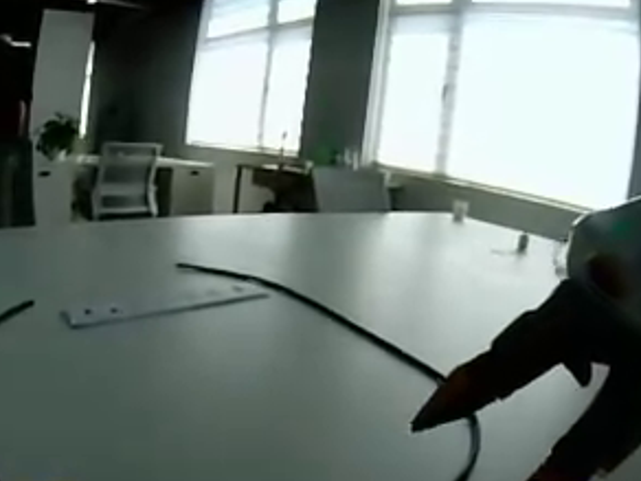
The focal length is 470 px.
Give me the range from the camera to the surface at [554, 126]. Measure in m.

2.35 metres, roughly.

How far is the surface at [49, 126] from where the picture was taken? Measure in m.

It's 3.44 metres away.

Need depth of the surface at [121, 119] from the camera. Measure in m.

The camera is 6.37 metres from the surface at [121, 119].

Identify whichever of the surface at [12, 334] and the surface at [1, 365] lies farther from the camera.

The surface at [12, 334], by depth.

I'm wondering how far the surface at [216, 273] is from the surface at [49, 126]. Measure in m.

Around 3.60 metres.

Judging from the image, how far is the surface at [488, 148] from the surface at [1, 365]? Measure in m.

It comes to 2.76 metres.

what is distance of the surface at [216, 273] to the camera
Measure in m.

Estimated at 0.76 metres.

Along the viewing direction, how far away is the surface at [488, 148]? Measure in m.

Estimated at 2.68 metres.

